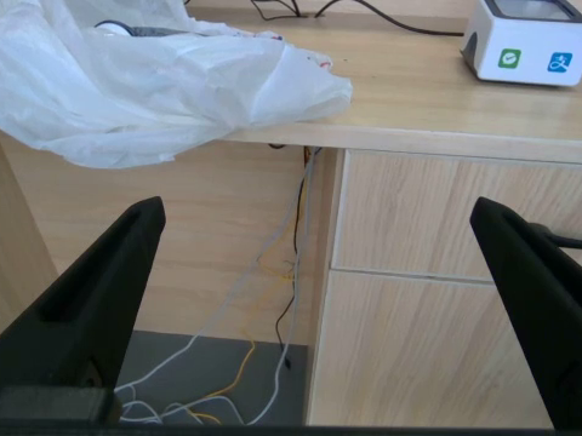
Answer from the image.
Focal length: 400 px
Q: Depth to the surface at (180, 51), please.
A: 21.2 cm
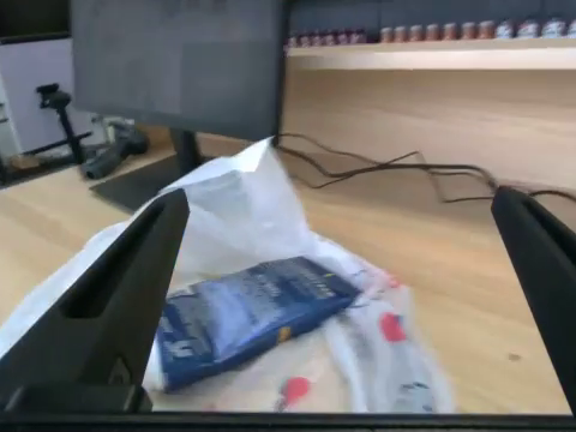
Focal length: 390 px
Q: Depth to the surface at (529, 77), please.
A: 43.8 cm
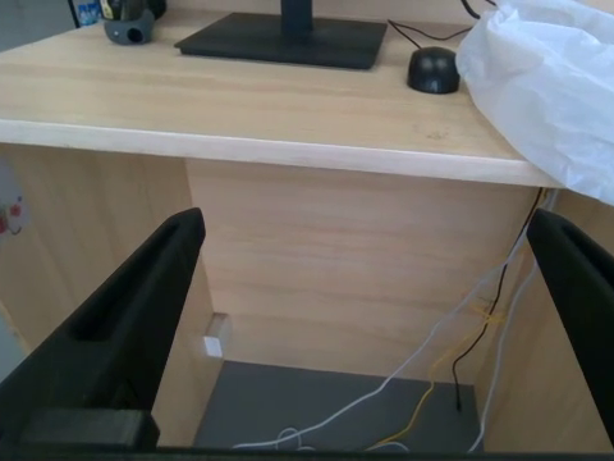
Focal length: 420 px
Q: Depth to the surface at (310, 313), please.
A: 105.5 cm
